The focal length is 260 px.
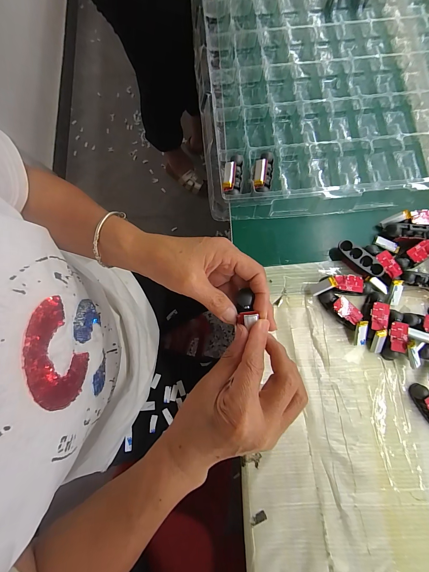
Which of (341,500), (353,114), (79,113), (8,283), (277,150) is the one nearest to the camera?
(8,283)

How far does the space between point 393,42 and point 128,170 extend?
1.086 m

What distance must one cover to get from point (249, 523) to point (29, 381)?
0.290 m

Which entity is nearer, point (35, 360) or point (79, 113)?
point (35, 360)

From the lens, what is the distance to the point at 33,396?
0.647 feet

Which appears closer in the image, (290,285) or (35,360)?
(35,360)

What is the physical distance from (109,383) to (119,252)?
0.157m

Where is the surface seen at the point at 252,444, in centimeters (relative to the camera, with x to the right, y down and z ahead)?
(2.9, 11.8, 19.3)

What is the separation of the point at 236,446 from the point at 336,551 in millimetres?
233

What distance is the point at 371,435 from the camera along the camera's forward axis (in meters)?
0.314

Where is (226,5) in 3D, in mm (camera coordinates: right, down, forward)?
(21, -475, 435)

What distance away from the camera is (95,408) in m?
0.266

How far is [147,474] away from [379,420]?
0.277 metres

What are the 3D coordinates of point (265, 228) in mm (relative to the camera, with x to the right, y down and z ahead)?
(73, -84, 372)

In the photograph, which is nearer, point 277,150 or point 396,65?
point 277,150

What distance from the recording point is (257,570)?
289 mm

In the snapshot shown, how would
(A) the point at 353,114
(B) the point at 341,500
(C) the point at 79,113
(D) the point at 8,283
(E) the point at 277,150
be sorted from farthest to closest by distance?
(C) the point at 79,113, (A) the point at 353,114, (E) the point at 277,150, (B) the point at 341,500, (D) the point at 8,283

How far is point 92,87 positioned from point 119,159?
41.8 cm

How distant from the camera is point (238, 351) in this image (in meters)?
0.228

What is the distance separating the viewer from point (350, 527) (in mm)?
294

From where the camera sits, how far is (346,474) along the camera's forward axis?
0.999 feet

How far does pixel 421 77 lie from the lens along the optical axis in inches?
16.23

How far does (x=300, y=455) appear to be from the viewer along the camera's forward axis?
1.016 feet
